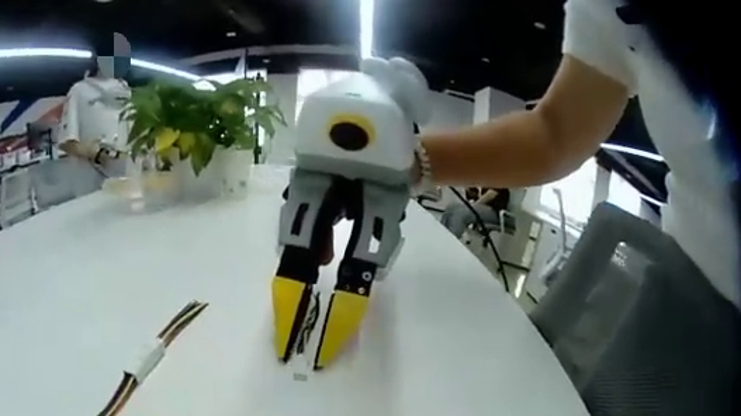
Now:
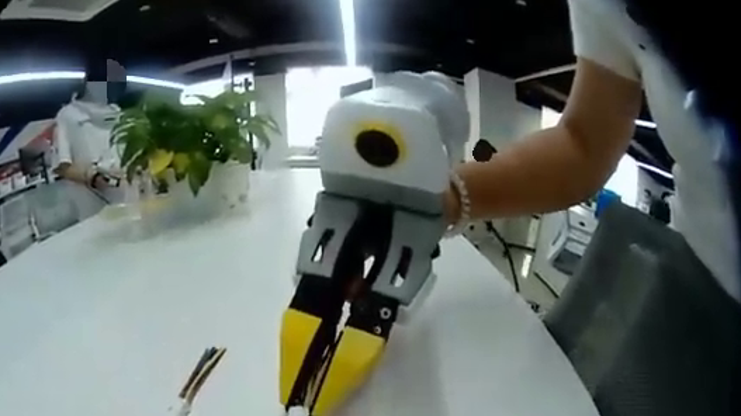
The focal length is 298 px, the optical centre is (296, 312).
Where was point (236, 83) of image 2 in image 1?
[249, 77]
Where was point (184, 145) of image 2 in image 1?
[191, 126]
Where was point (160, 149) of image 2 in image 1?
[167, 127]
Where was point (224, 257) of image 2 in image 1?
[218, 232]
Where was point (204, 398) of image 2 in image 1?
[181, 344]
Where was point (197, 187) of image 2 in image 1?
[199, 168]
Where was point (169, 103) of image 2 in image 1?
[181, 86]
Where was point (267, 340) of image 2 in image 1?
[250, 300]
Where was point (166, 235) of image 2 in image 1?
[164, 211]
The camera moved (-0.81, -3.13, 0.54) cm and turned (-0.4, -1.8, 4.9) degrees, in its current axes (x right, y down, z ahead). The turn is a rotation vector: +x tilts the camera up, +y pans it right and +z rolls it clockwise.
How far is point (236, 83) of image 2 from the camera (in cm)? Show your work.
In image 1: (249, 77)
Lens distortion: too large to triangulate
Depth by eye ≈ 167.4 cm
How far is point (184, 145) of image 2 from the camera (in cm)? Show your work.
In image 1: (191, 126)
Lens distortion: too large to triangulate
Depth by eye ≈ 49.0 cm
